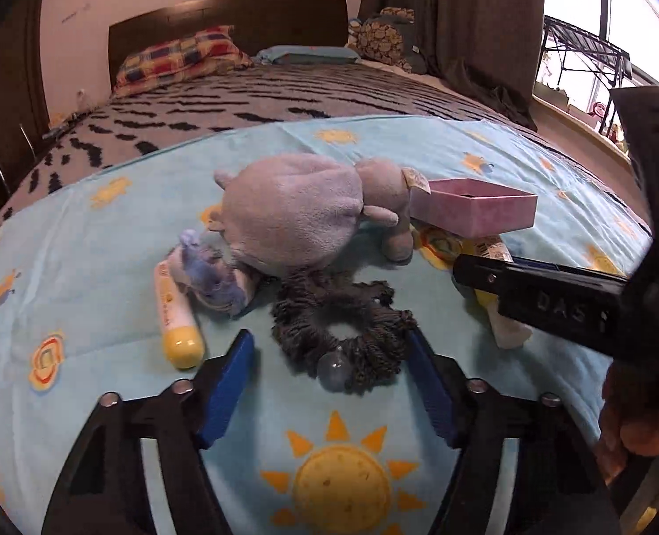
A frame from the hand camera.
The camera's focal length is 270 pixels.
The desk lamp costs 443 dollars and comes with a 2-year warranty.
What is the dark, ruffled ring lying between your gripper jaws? A hair scrunchie.
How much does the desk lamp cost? The desk lamp costs 443 dollars.
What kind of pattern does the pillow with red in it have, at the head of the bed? It has a plaid pattern.
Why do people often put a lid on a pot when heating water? A lid keeps the heat in, so the water boils faster.
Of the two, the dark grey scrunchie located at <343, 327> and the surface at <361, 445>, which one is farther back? The dark grey scrunchie located at <343, 327>
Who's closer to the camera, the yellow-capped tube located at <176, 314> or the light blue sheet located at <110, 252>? The yellow-capped tube
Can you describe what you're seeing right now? I see a bed with a light blue sun-patterned cloth on it, holding a grey plush toy, a dark scrunchie, a pink box and a couple of tubes, with my gripper jaws in front.
